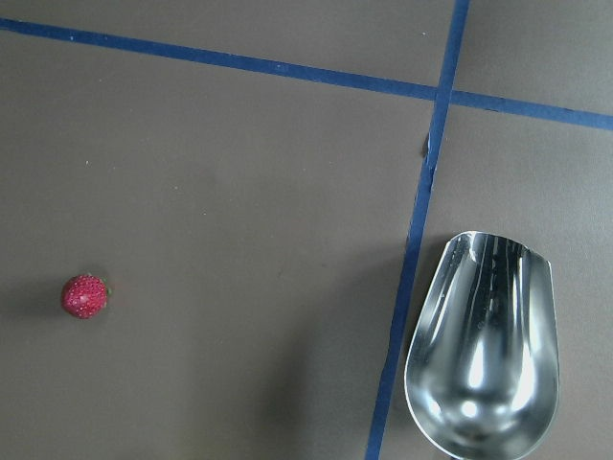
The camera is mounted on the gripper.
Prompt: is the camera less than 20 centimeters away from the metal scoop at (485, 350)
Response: No.

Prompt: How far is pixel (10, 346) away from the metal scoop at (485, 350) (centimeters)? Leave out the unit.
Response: 35.7

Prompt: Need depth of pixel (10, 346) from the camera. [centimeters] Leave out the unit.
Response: 34.7

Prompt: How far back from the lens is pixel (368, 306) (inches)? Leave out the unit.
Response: 12.8

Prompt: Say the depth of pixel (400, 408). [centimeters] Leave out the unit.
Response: 32.4

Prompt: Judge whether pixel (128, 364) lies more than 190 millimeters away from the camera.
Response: Yes.

